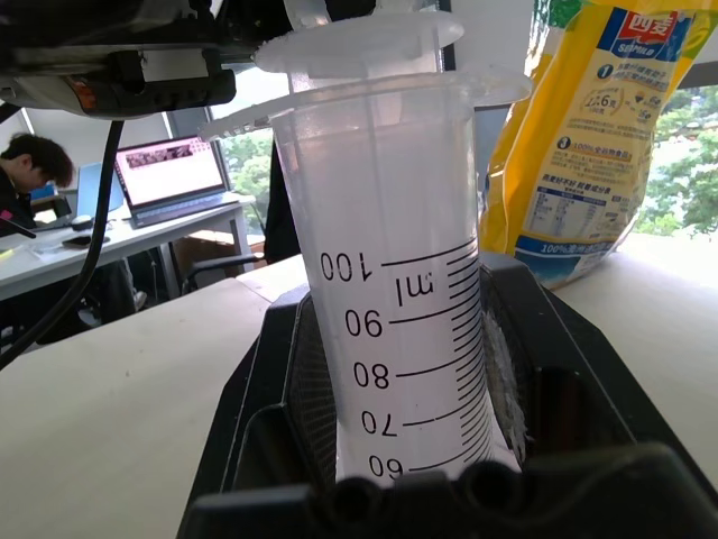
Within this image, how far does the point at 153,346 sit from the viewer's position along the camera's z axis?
41.1cm

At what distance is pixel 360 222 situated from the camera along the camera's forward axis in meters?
0.070

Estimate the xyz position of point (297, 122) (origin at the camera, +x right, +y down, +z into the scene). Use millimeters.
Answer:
(-9, -23, 70)

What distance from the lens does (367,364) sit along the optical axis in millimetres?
77

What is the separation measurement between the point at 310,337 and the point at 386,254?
22mm

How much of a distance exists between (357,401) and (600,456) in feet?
0.130

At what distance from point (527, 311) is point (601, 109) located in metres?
0.318

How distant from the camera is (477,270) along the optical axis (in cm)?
8.0

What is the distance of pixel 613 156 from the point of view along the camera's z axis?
334 mm

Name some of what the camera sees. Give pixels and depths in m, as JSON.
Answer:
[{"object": "syringe", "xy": [393, 281], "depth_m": 0.072}]

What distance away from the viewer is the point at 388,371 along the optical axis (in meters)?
0.076

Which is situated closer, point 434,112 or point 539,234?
point 434,112

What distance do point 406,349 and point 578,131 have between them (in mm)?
321

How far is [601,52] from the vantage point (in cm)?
29.9

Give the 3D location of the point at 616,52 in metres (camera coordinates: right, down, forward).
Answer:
(0.178, -0.147, 0.297)

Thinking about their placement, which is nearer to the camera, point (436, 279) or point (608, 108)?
point (436, 279)

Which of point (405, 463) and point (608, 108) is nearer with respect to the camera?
point (405, 463)

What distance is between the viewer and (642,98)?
0.314 meters
